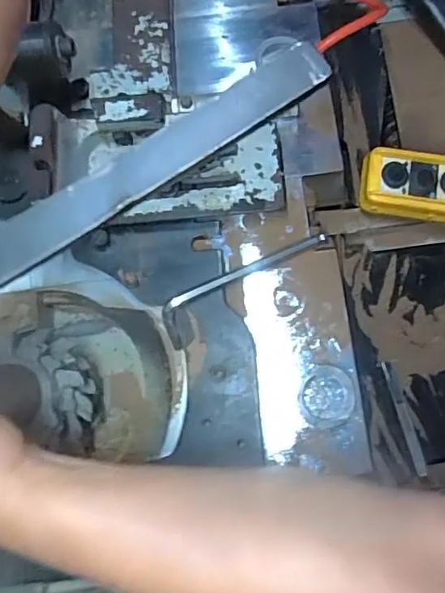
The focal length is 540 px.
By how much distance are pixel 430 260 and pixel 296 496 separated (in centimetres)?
36.9

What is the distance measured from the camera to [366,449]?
493 mm

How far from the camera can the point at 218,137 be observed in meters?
0.246

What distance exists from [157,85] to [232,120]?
0.342m

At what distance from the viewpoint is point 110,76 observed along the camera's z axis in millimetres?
557

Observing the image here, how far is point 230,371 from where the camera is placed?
19.99 inches

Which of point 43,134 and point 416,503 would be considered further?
point 43,134

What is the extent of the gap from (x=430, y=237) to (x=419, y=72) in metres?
0.212

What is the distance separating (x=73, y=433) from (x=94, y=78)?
1.147ft

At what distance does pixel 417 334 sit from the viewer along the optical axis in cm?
63.4

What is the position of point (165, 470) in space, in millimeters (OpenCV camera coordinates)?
(-31, 100, 336)

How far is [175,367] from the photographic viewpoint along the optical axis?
1.739 feet

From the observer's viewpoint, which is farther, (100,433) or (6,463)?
(100,433)

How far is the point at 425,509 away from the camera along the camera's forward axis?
11.46 inches

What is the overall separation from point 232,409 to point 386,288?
23.4cm

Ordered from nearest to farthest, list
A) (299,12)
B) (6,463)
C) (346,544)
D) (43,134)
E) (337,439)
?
(346,544) < (6,463) < (43,134) < (337,439) < (299,12)

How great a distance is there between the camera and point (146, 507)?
31.1 cm

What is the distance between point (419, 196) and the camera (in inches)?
20.31

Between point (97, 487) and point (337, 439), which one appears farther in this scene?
point (337, 439)

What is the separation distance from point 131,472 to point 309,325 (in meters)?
0.241

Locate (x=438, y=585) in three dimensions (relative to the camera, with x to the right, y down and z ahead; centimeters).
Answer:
(10.4, 13.6, 26.4)

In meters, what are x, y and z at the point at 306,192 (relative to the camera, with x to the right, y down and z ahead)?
(0.089, -0.110, 0.553)

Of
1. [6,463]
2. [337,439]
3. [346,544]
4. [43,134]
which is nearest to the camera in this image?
[346,544]
